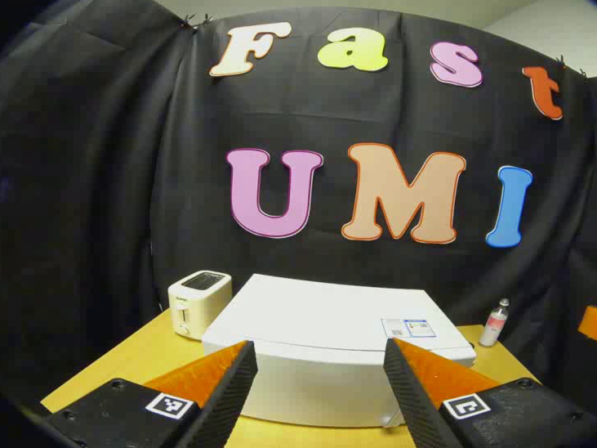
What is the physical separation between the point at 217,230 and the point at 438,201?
69.5 cm

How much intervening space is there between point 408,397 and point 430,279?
71.3 cm

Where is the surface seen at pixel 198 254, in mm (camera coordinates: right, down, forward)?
(-344, 116, 840)

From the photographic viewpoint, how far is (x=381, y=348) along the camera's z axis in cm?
29.6

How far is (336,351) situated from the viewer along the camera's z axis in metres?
0.292

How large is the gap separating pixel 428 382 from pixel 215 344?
0.276 meters

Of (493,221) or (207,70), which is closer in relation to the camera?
(493,221)

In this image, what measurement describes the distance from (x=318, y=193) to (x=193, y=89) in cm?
66.9

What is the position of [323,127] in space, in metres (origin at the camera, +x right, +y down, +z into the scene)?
(0.070, -0.327, 0.726)

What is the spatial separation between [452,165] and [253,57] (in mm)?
823

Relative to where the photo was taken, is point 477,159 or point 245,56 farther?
point 245,56

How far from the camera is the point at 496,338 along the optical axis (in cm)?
51.0

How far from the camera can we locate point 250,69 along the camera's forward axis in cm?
78.7

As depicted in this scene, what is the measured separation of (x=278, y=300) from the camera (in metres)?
0.432

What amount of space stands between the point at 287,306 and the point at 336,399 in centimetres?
18.9

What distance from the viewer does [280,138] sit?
76.5 cm

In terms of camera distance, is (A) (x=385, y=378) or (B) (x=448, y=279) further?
(B) (x=448, y=279)

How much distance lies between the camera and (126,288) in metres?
0.788

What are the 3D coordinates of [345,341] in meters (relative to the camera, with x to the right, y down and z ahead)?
(0.060, 0.179, 0.315)

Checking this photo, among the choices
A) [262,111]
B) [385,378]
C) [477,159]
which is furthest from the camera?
[262,111]

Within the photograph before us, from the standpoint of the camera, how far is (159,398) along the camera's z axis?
6.4cm

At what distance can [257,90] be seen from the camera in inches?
30.75

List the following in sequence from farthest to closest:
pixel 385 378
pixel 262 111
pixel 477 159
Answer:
pixel 262 111 > pixel 477 159 > pixel 385 378
